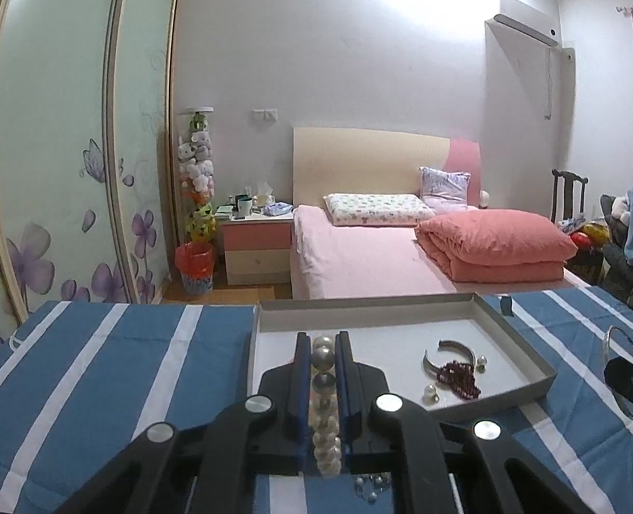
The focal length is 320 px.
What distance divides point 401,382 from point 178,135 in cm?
215.1

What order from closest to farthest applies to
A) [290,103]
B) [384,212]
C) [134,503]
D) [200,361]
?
[134,503] < [200,361] < [384,212] < [290,103]

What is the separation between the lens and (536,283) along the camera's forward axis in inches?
47.75

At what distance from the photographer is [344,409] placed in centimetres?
7.9

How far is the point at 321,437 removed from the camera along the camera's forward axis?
0.11 m

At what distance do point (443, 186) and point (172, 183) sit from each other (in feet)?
6.37

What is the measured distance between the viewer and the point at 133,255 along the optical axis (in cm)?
150.9

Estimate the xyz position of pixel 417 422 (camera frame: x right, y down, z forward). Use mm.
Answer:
(25, 41, 68)

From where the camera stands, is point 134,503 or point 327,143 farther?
point 327,143

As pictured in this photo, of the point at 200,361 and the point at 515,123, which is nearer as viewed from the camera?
the point at 200,361

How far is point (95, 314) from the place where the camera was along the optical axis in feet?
1.35

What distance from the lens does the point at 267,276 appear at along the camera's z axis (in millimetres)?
2096

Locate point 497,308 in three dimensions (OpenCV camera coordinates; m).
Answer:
(0.302, 0.084, 0.468)

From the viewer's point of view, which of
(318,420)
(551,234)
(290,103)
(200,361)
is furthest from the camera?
(290,103)

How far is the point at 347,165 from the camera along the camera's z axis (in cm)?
217.4

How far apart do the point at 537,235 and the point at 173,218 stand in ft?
7.37

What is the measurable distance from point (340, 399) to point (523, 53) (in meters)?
3.29

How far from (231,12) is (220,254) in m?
1.80

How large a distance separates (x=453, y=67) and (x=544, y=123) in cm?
111.5

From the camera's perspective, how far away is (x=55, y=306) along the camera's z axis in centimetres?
42.0

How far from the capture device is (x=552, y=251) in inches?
45.88

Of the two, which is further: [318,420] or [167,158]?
[167,158]

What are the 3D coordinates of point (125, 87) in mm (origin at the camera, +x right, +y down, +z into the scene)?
(-981, -874, 1252)
